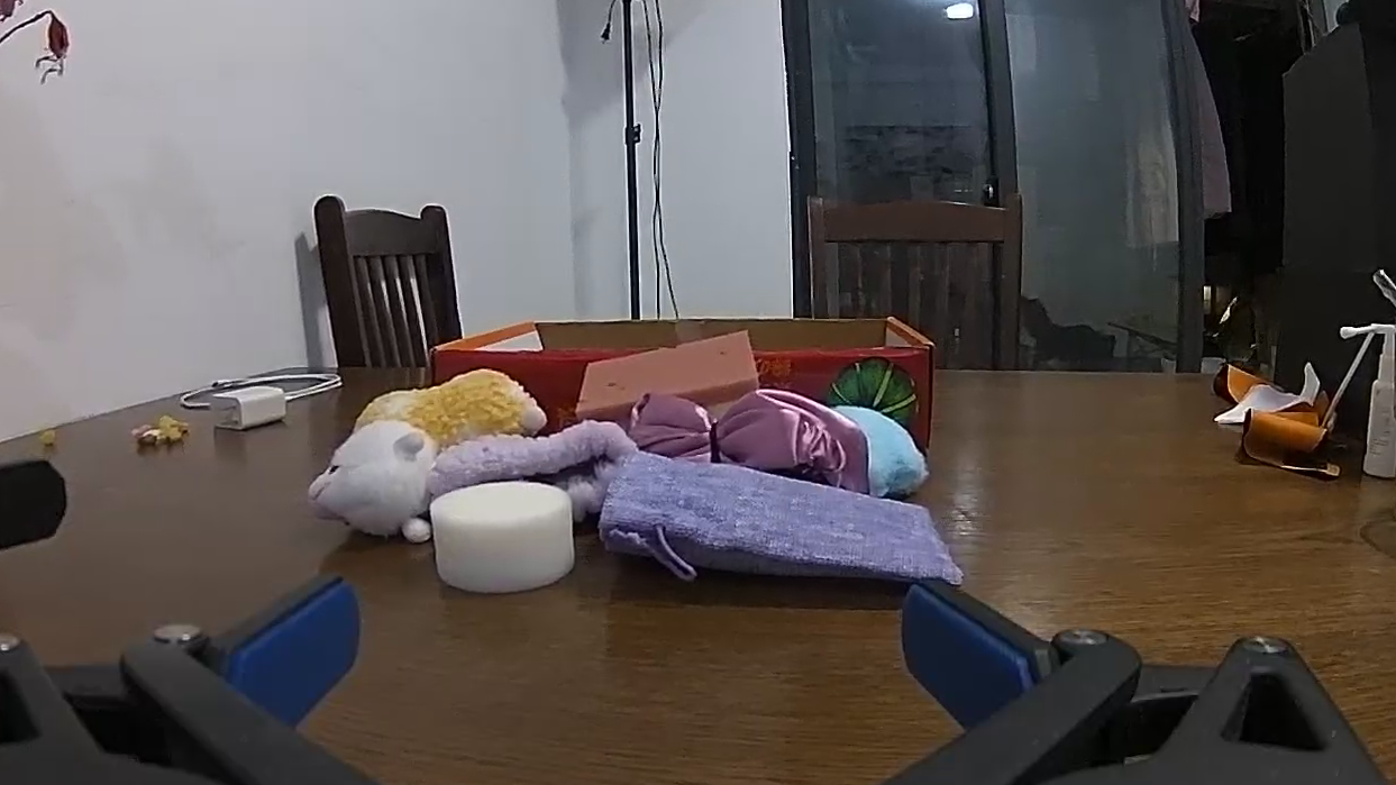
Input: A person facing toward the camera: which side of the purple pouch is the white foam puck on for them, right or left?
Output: right
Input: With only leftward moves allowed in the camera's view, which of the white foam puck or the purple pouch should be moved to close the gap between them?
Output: the purple pouch
